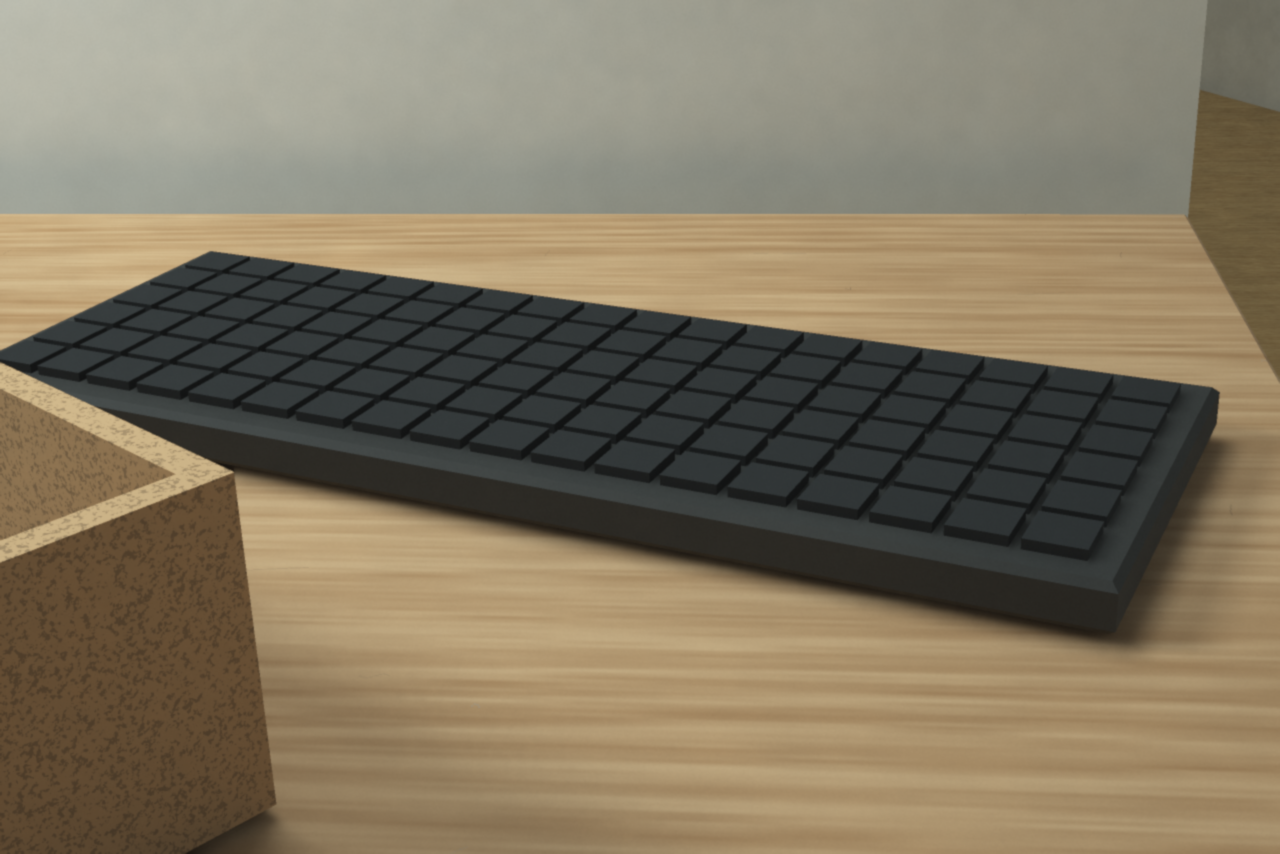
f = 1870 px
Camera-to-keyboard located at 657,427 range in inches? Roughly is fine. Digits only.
20
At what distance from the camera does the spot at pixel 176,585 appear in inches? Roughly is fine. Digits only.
14
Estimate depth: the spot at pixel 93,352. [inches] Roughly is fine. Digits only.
23
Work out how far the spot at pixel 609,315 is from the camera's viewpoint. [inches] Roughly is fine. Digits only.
23
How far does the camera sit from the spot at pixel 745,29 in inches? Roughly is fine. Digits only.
31
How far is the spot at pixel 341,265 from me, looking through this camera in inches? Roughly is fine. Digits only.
28
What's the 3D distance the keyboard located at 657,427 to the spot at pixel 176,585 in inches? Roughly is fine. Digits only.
7
